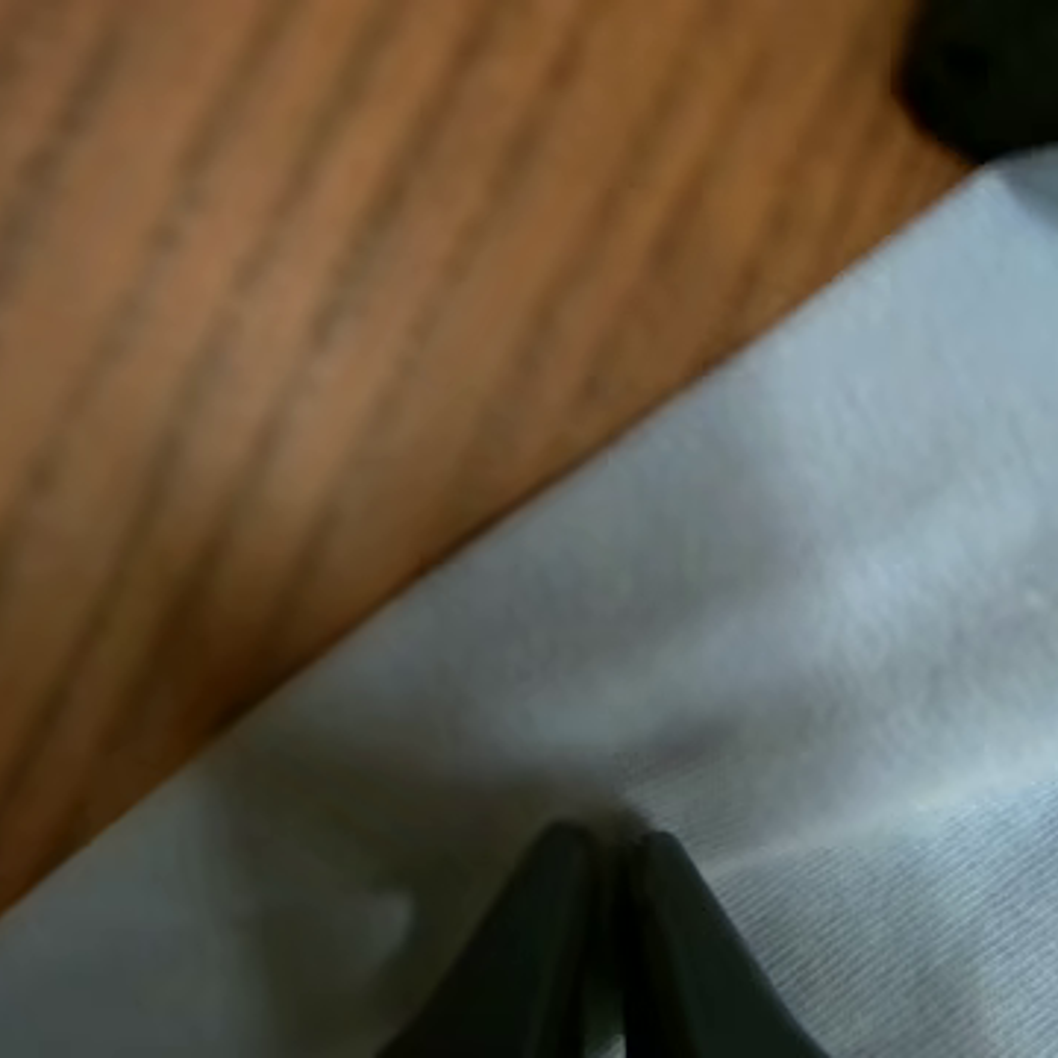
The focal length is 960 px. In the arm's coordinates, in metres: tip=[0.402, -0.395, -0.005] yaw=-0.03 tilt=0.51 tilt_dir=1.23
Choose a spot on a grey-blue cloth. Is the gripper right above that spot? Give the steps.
Grey-blue cloth: at (1024, 618)
Spot straight below the gripper: (602, 868)
Offset right in the image ≈ 0.048 m
Offset up in the image ≈ 0.024 m
Image right, in the arm's axes = (cos(yaw), sin(yaw)) = (cos(-0.03), sin(-0.03)) = (1.000, -0.030)
Image up, in the arm's axes = (-sin(yaw), cos(yaw)) = (0.030, 1.000)
Move = offset right * image right + offset up * image up = 0.048 * (1.000, -0.030) + 0.024 * (0.030, 1.000) = (0.049, 0.023) m
New position = tip + move = (0.402, -0.395) + (0.049, 0.023) = (0.451, -0.372) m
Length of the move = sqrt(0.049^2 + 0.023^2) = 0.054 m
Lined up (within 0.02 m)? 0.054 >= 0.02, so no
